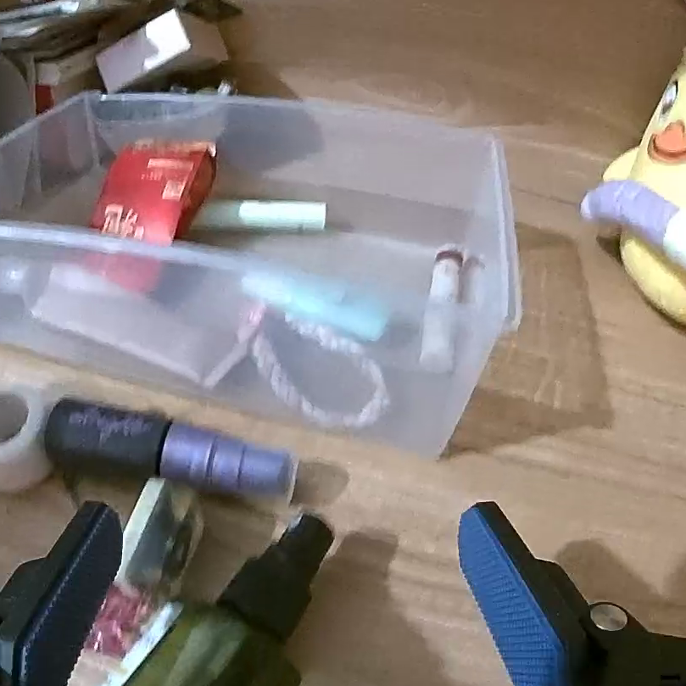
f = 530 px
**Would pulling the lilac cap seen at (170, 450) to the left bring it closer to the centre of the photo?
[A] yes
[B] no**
B

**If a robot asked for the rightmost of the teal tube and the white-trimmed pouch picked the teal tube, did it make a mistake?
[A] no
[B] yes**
A

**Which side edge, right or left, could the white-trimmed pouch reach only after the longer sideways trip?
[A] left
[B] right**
B

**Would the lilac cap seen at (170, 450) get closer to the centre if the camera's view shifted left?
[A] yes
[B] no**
A

